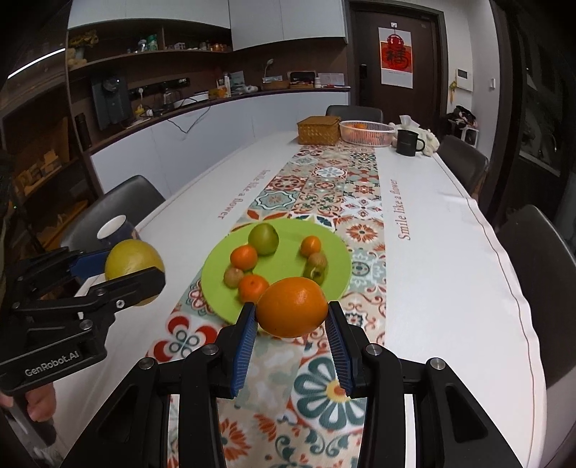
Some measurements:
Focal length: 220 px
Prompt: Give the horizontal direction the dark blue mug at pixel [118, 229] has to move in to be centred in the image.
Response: right

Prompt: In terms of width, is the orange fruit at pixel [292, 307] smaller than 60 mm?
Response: yes

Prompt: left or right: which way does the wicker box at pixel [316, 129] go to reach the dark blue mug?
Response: left

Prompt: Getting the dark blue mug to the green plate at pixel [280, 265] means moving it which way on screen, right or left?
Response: right

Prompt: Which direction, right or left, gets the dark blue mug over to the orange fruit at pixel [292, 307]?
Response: right

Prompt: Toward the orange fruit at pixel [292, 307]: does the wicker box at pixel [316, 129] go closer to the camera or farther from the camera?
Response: closer

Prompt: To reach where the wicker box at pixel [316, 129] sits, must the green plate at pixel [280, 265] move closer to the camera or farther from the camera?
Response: farther

